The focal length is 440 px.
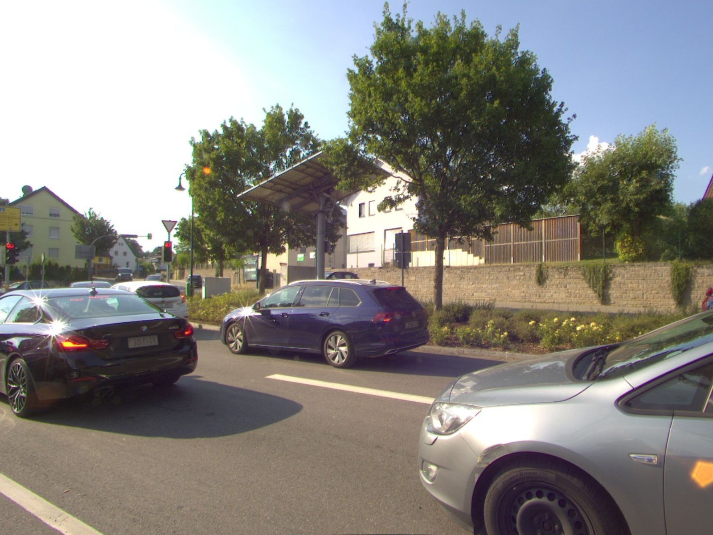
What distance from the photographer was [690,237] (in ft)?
61.5

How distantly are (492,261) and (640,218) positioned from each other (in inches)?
353

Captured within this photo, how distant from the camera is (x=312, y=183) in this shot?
1496 cm

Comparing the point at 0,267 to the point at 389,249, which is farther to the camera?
the point at 0,267

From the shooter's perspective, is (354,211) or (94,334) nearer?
(94,334)

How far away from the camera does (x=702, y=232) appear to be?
1817 centimetres

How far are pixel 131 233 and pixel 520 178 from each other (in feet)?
175

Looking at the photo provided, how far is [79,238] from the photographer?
211ft

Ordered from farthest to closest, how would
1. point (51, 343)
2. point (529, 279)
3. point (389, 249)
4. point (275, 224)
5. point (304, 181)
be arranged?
point (389, 249) → point (529, 279) → point (275, 224) → point (304, 181) → point (51, 343)

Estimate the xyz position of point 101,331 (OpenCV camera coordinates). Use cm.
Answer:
(-279, 68, 498)

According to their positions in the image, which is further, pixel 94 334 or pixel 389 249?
pixel 389 249

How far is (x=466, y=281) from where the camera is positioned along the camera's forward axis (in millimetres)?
26769

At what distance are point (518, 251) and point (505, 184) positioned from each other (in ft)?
59.6

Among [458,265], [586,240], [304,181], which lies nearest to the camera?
[304,181]

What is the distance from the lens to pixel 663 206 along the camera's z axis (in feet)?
69.8

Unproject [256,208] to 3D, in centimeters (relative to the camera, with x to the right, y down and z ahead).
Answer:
(-441, -252, 1977)

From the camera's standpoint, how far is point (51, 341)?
479 centimetres

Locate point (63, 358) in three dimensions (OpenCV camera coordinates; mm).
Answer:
(-3051, 919, 4766)

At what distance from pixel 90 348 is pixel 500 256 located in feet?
84.1

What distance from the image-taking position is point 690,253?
1949cm

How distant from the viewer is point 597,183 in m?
19.3

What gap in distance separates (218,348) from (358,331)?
4.03 m

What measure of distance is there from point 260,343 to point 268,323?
454mm
